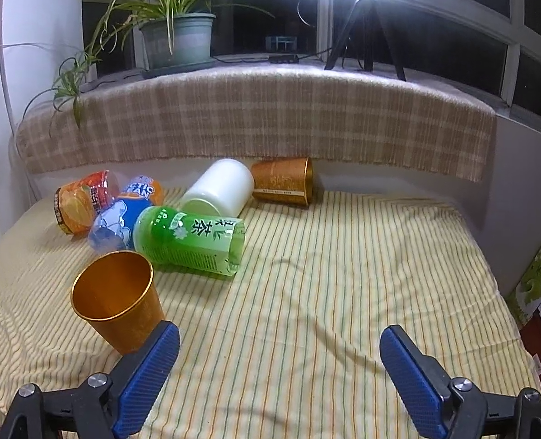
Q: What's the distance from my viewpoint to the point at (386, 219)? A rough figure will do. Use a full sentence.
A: The camera sees the point at (386, 219) at a depth of 0.37m.
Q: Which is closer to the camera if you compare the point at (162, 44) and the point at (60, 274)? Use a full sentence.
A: The point at (162, 44) and the point at (60, 274) differ in depth, and the closer of them is the point at (60, 274).
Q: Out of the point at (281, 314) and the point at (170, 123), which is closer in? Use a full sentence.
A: Of the point at (281, 314) and the point at (170, 123), the camera is closer to the point at (281, 314).
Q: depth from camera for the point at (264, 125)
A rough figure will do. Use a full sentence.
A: From the lens, the point at (264, 125) is about 0.38m away.
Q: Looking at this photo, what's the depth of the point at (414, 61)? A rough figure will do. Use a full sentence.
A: The point at (414, 61) is at a depth of 0.91m.
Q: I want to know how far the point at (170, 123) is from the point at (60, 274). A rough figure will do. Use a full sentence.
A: The vector from the point at (170, 123) to the point at (60, 274) has a length of 0.28m.
